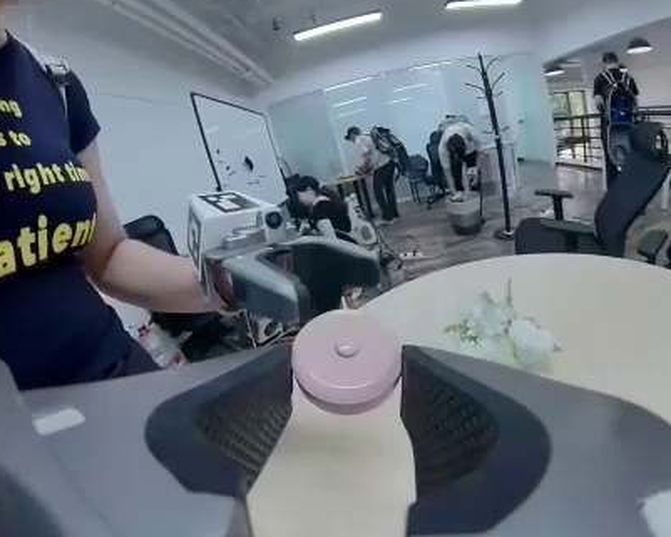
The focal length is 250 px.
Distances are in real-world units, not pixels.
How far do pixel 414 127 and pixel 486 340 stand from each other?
4526 mm

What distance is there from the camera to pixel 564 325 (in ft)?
1.25

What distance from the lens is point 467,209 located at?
239.3cm

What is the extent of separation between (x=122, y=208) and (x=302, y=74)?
3761 millimetres

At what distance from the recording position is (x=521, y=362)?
343 mm

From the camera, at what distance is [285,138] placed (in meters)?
4.22

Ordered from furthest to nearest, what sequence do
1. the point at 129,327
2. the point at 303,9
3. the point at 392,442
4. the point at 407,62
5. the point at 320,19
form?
1. the point at 407,62
2. the point at 320,19
3. the point at 303,9
4. the point at 129,327
5. the point at 392,442

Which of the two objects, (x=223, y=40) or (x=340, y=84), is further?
(x=340, y=84)

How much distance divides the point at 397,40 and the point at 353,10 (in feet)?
2.99

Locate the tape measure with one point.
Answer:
(345, 362)

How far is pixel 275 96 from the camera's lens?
385.1cm

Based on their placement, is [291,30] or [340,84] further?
[340,84]

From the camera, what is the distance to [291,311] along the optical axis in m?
0.15

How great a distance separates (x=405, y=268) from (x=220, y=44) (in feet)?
10.46

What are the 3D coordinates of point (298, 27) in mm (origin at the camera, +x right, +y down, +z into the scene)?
(-660, -3815, 2934)

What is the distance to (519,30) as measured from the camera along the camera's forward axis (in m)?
2.61

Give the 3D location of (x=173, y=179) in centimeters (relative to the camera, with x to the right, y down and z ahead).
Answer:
(-153.6, -77.6, 205.5)

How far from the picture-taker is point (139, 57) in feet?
5.00
